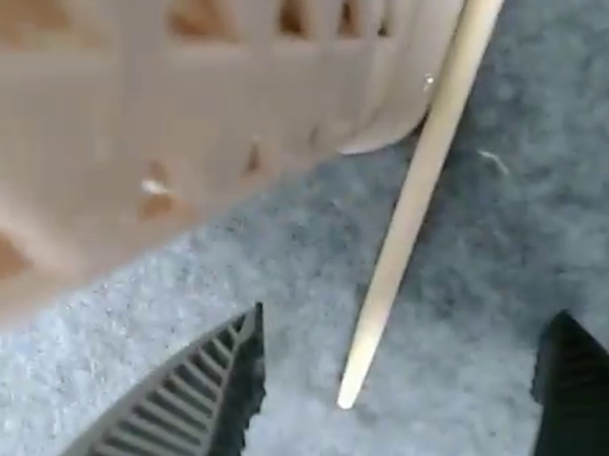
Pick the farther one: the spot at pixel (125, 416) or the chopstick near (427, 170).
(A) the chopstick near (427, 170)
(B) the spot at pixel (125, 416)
A
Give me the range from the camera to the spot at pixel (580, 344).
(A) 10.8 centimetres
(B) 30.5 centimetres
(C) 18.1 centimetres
A
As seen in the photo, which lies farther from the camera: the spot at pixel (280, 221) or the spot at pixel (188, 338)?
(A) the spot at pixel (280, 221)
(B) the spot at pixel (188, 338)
B
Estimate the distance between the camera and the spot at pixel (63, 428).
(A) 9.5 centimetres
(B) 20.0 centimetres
B
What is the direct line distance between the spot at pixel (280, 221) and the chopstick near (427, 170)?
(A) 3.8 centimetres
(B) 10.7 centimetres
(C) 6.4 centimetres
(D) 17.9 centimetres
A
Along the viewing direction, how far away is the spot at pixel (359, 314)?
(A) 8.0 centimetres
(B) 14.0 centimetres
B
